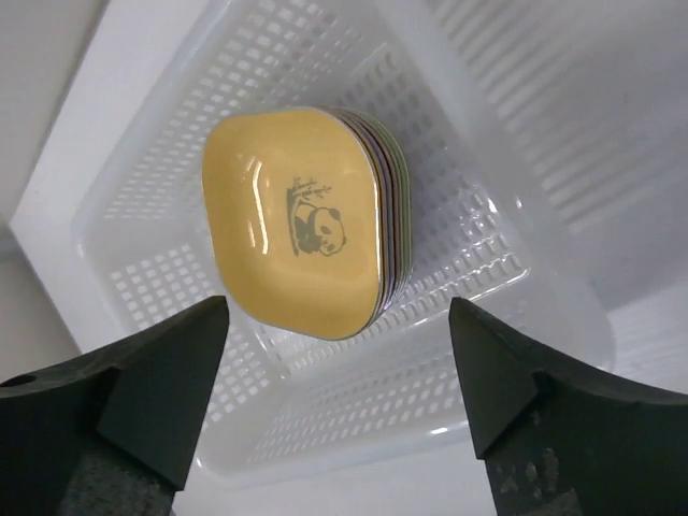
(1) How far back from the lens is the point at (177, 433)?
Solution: 4.3 inches.
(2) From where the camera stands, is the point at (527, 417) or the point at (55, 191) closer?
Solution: The point at (527, 417).
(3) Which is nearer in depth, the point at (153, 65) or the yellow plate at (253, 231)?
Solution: The yellow plate at (253, 231).
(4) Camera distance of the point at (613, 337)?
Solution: 10.3 inches.
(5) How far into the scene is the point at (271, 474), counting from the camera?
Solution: 12.1 inches.
